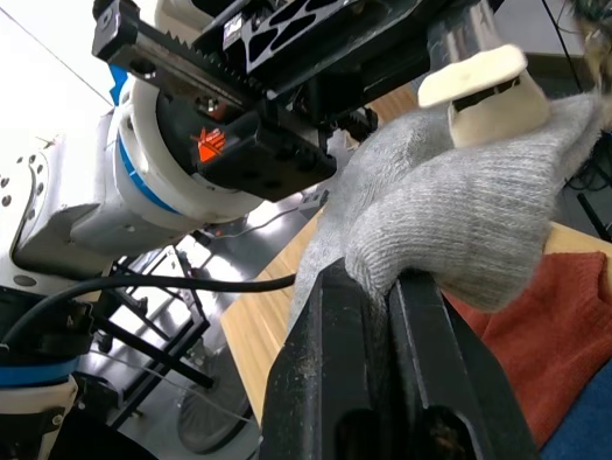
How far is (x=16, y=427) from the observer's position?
0.744 feet

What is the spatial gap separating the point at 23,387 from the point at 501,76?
24.7cm

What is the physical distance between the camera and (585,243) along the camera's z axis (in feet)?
1.00

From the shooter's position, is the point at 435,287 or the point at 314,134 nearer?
the point at 435,287

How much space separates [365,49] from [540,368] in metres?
0.24

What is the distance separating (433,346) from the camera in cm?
6.4

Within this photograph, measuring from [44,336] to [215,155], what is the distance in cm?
15.3

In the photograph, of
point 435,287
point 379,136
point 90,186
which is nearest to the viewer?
point 435,287

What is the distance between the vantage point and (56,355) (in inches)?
9.10

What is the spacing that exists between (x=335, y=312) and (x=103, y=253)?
17.8 cm

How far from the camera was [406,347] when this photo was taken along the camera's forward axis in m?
0.07

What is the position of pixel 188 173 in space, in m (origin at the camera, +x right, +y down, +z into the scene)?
(-0.041, -0.020, 0.161)

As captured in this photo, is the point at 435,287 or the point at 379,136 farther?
the point at 379,136

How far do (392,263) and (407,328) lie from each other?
0.048 feet

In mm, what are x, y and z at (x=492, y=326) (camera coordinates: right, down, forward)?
(128, 66, 307)

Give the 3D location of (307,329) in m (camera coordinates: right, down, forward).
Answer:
(0.000, 0.015, 0.070)

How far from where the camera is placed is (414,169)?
9.6 centimetres

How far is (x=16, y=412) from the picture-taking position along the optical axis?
22.5 cm

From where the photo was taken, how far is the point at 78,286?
0.22 metres

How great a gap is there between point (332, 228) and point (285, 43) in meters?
0.05

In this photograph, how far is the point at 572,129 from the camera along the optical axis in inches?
3.43

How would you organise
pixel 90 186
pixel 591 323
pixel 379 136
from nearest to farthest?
pixel 379 136, pixel 90 186, pixel 591 323

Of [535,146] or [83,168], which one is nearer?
[535,146]
